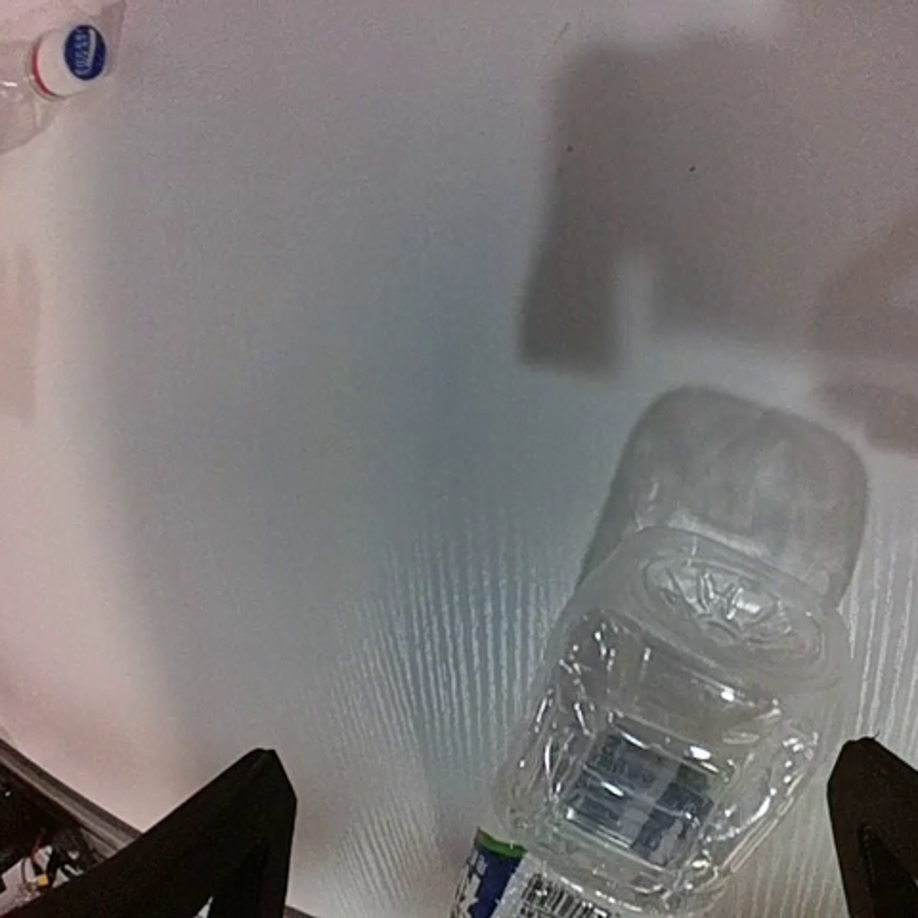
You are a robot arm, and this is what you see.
(1) Suppose the gripper grabbed at its current spot and missed the blue-white label seen at (85,52); from the camera's view, was the miss to the left or right of the blue-white label seen at (85,52)?
[A] left
[B] right
Solution: B
(2) If the robot grabbed the blue-white label seen at (85,52) when it meant to grab the labelled bottle seen at (689,706), did it err to the right or left?
[A] right
[B] left
Solution: B
(3) Is the pixel column number of the labelled bottle seen at (689,706) higher than that of the image's centre column?
[A] yes
[B] no
Solution: A
(4) If detections are sorted by top-left-origin y in ascending order, which comes first, the blue-white label seen at (85,52) or the labelled bottle seen at (689,706)?
[A] the blue-white label
[B] the labelled bottle
Solution: A
